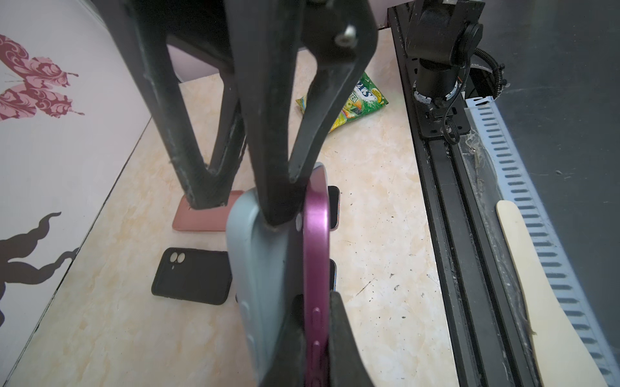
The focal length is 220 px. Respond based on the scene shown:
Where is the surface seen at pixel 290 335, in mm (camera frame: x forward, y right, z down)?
(68, -7, 45)

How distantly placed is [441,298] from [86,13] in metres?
0.99

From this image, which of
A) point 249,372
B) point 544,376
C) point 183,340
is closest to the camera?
point 544,376

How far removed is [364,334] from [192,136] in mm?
281

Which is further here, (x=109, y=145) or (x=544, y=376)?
(x=109, y=145)

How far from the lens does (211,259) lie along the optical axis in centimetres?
36.6

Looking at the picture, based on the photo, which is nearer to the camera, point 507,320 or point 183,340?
point 507,320

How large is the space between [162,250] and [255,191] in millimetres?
442

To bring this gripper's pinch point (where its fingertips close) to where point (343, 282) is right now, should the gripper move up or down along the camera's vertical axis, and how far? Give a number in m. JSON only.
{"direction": "down", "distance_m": 0.074}

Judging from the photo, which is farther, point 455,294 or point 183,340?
point 183,340

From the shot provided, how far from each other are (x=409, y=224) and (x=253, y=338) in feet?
0.93

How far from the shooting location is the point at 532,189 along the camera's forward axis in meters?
0.28

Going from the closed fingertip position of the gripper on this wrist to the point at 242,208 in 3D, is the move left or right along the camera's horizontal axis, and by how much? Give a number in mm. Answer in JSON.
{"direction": "left", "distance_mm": 22}

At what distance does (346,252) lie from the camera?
31.3cm

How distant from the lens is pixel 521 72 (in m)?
0.36

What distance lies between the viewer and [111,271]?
0.42 m

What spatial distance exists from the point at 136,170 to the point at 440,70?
0.69 meters

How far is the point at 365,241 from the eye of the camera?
1.025 feet

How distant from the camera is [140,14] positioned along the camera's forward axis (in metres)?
0.07

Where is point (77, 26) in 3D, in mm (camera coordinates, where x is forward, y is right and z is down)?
(552, -604, -376)

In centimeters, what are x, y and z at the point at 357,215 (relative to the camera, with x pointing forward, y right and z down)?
(33.3, 6.8, 4.5)

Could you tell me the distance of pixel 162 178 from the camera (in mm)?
506

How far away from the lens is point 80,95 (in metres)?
0.55

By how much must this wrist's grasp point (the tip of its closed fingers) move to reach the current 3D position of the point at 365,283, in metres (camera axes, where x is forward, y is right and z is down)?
(0.193, 0.069, 0.073)

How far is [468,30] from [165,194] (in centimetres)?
59.4

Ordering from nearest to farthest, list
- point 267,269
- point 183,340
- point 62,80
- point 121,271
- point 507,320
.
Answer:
point 267,269 < point 507,320 < point 183,340 < point 121,271 < point 62,80

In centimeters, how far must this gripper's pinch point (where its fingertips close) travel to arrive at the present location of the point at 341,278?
21.9
